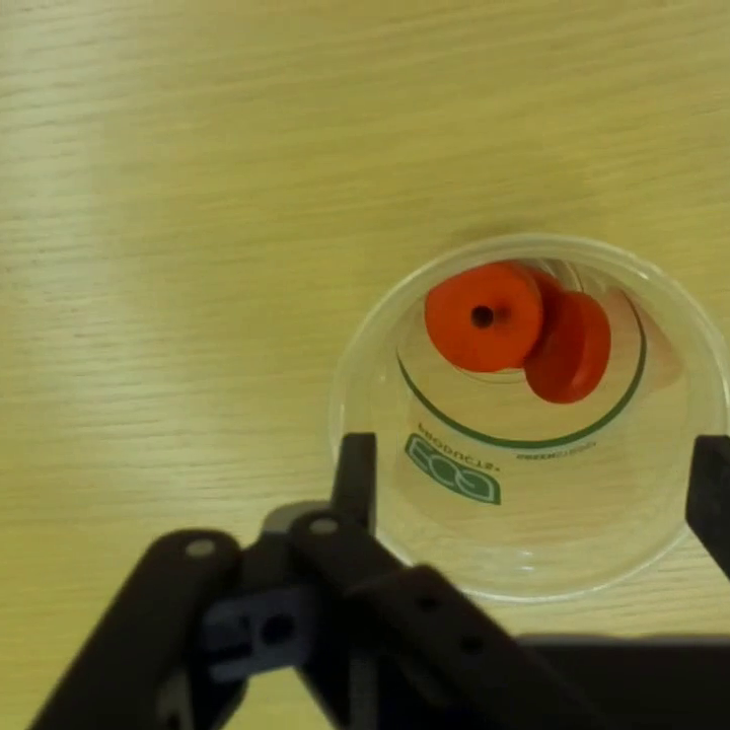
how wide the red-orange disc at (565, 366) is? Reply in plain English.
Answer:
Approximately 2.3 cm.
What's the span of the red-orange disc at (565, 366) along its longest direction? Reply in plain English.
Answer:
Probably 3.6 cm.
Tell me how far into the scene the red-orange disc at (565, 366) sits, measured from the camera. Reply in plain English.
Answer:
It's 24.1 cm away.
